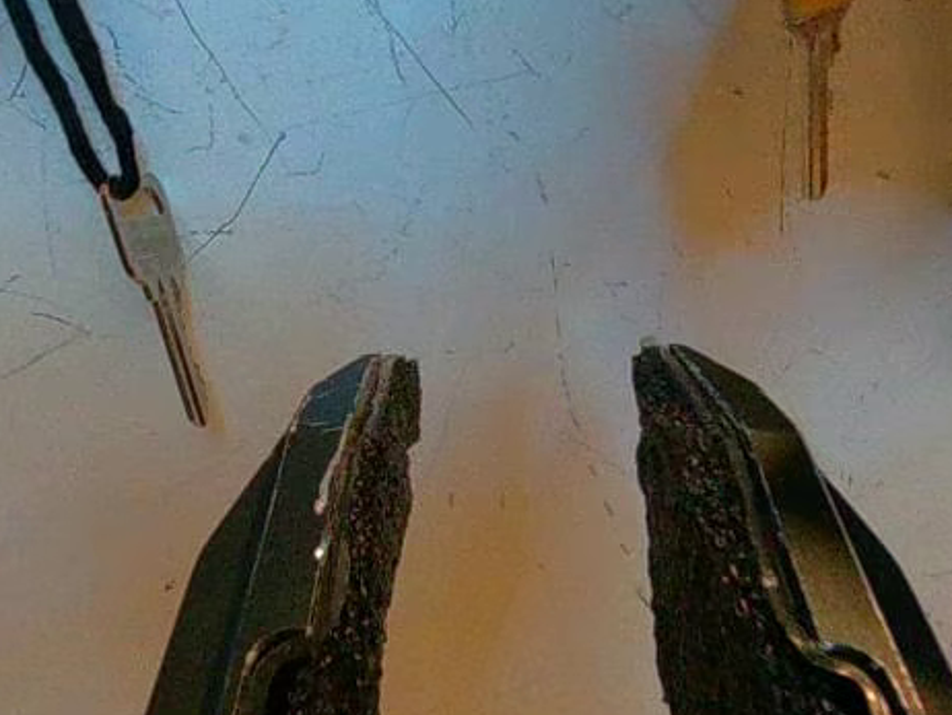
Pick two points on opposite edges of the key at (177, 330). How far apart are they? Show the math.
Real size ~ 3.7 cm
Opposite edges: (133, 198), (205, 415)
Apparent size = sqrt((205 - 133)**2 + (415 - 198)**2) = 229 px
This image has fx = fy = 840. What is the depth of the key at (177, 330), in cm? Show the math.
Depth = focal length * real size / apparent size = 840 * 3.7 / 229 = 13.6 cm
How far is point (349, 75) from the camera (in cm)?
13.9
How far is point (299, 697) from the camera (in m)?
0.066
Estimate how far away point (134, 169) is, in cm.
13.2
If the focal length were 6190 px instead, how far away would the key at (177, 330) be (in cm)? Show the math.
Depth = focal length * real size / apparent size = 6190 * 3.7 / 229 = 100.0 cm
